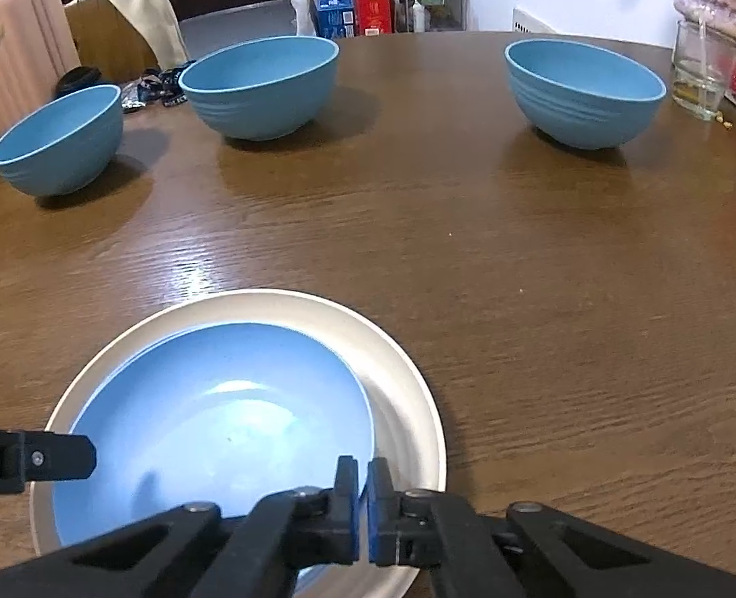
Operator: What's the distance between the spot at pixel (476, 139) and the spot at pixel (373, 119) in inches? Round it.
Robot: about 4 inches
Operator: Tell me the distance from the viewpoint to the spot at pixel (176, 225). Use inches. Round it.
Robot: about 15 inches
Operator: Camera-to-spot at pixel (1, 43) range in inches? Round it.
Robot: about 18 inches
